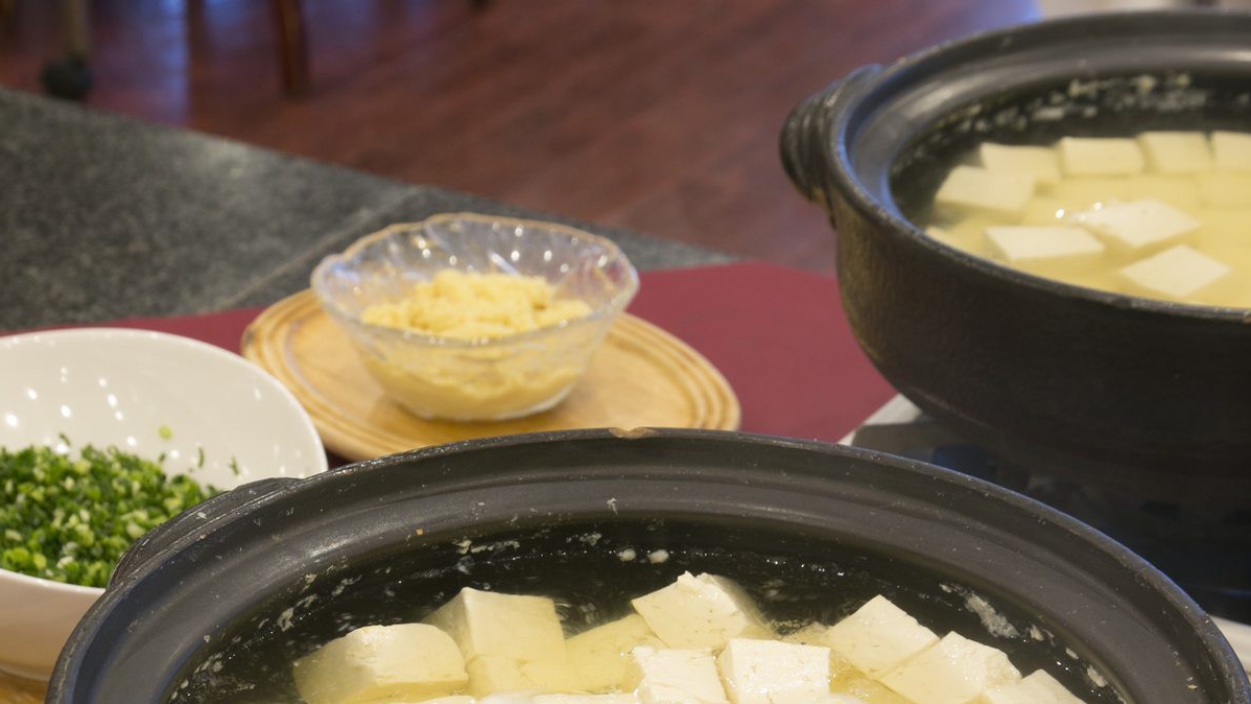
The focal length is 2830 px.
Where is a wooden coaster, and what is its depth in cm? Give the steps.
Location: (380, 425)
Opposite edges: (246, 358), (735, 396)
Size in the image = sqrt((735 - 246)^2 + (396 - 358)^2) = 490 px
Physical size ≈ 17.2 cm
Distance = focal length * physical size / size in the image = 2830 * 17.2 / 490 = 99.3 cm
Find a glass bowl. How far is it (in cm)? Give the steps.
Location: (474, 360)
Opposite edges: (328, 310), (624, 306)
Size in the image = sqrt((624 - 328)^2 + (310 - 306)^2) = 296 px
Physical size ≈ 10.2 cm
Distance = focal length * physical size / size in the image = 2830 * 10.2 / 296 = 97.5 cm
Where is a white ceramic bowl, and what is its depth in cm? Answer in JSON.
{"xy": [17, 417], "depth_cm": 91.4}
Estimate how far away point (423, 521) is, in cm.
67.5
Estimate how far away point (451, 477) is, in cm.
68.1
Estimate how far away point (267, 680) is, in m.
0.657
